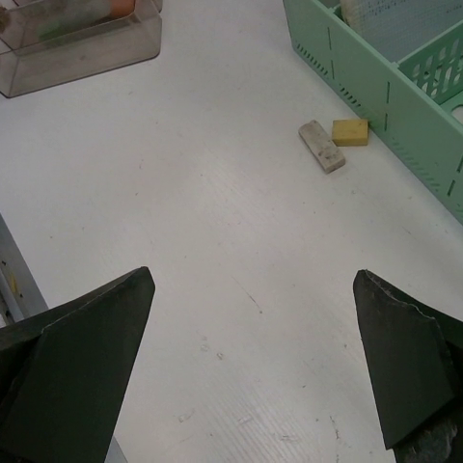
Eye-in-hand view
Hooking the speckled whitish eraser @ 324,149 and towing it leftward across the picture would take it which way, toward the centre or away from the centre? toward the centre
Would rotating the camera to the right push the small yellow block @ 350,132 further from the centre of view? no
